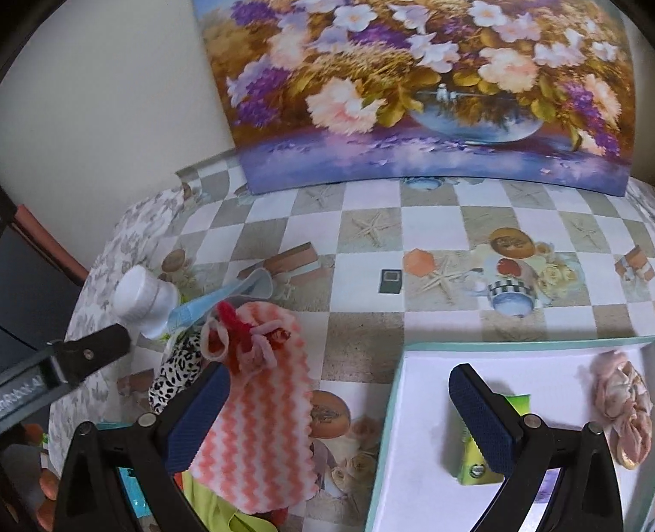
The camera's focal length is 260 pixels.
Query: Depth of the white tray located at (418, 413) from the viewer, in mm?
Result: 163 mm.
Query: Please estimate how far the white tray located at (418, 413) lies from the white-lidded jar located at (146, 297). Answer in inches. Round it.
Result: 9 in.
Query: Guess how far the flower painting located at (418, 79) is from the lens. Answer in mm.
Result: 222 mm.
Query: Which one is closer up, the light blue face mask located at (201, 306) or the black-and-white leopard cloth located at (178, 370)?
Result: The black-and-white leopard cloth.
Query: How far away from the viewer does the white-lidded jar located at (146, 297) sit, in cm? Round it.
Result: 18 cm.
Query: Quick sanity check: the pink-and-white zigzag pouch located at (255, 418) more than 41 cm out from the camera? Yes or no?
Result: No.
